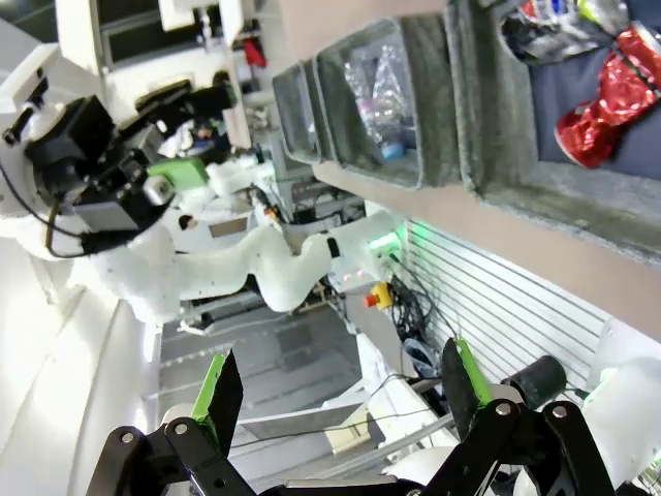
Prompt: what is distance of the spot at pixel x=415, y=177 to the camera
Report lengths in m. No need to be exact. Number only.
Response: 0.50

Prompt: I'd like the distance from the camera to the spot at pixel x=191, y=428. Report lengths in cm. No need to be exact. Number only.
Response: 9

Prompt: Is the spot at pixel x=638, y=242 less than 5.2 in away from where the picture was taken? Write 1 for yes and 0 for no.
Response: 0

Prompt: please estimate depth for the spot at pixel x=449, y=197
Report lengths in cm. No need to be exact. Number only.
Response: 51

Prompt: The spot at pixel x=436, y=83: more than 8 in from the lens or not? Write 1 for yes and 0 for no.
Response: 1

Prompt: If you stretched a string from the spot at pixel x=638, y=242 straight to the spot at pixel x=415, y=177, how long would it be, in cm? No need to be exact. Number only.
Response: 34

